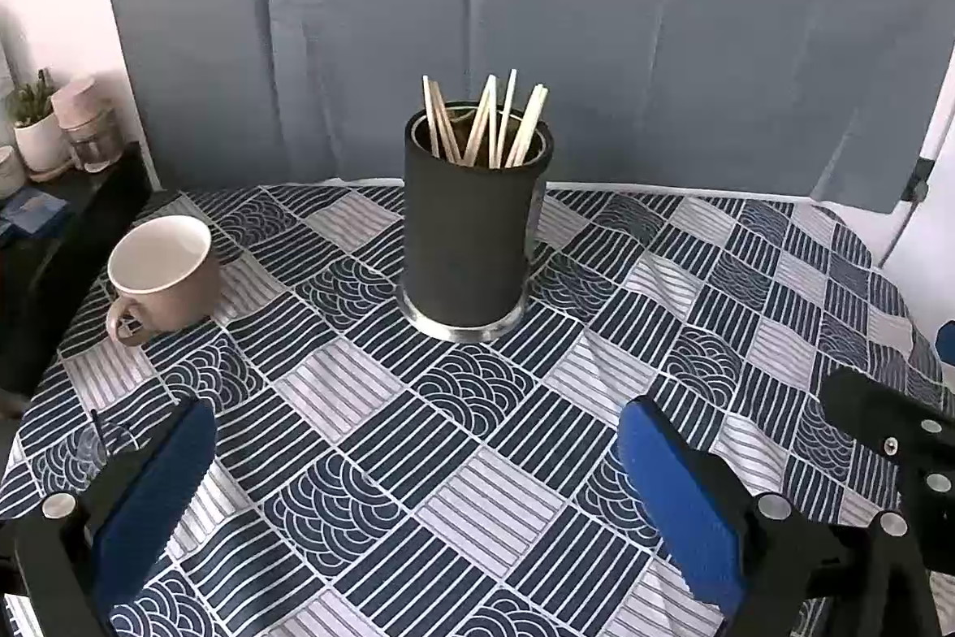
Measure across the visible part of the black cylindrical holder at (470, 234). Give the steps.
Real size ≈ 9.2 cm
Edge pixels: (404, 222), (527, 234)
Size in the image = √((527 − 404)² + (234 − 222)²) = 124 px
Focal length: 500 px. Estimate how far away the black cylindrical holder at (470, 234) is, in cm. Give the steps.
Distance from the camera = focal length × real size ÷ size in the image = 500 × 9.2 ÷ 124 = 37.1 cm
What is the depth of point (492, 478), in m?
0.324
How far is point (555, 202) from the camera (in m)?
0.565
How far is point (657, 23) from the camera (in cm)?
43.6
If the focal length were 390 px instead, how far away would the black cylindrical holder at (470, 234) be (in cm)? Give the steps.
Distance from the camera = focal length × real size ÷ size in the image = 390 × 9.2 ÷ 124 = 28.9 cm
